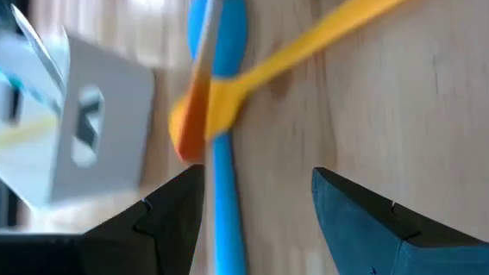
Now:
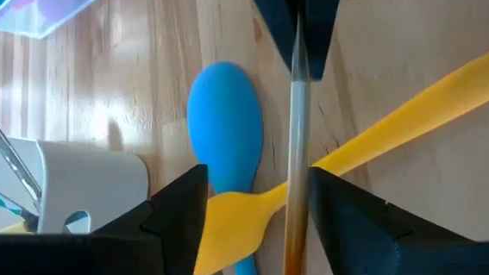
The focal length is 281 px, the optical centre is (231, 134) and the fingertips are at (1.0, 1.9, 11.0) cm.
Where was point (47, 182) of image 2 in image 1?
[69, 68]
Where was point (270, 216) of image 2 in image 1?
[244, 95]
